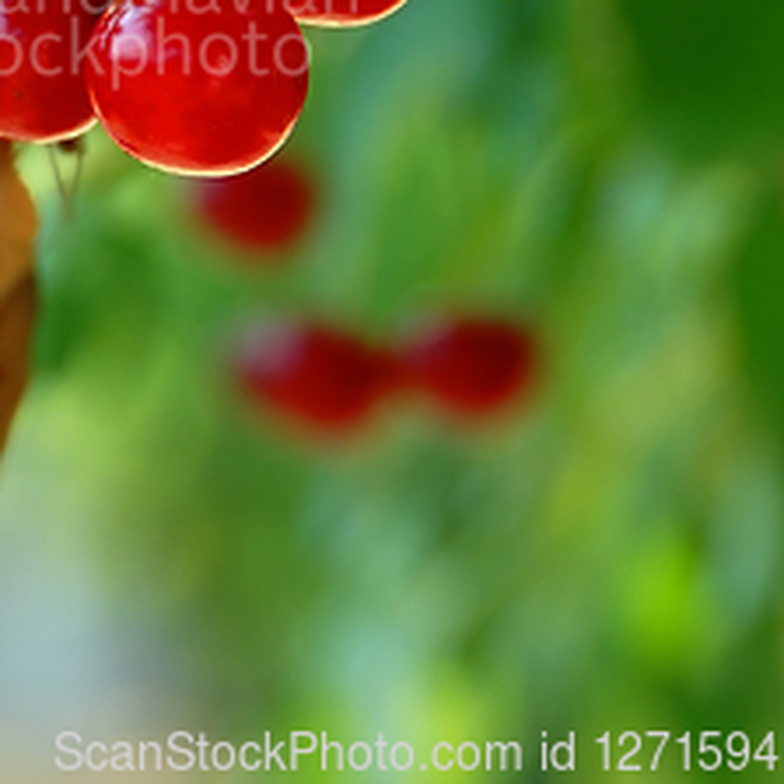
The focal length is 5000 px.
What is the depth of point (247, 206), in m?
0.997
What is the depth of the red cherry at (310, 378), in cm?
103.5
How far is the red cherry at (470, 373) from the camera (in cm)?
99.8
